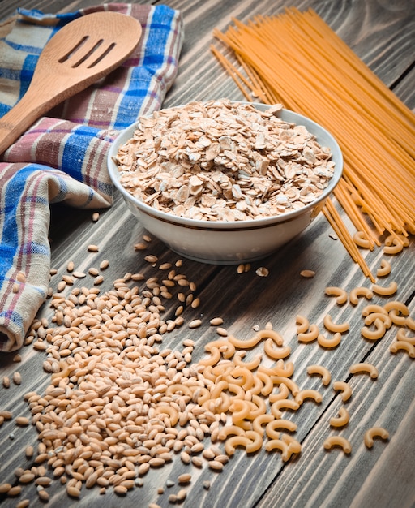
which is nearer, the bowl rim or the slotted spoon head at pixel <88, 49>
bowl rim
What is the real-world size of the pile of oats in bowl at pixel <223, 162> at its longest? In m, please. Number only.
0.126
Could you tell me how long the bowl rim is in the real world? In m, please. Number only.
0.127
From the camera, how far is the white ceramic bowl at pixel <229, 232>? In m, please. Number only.
0.541
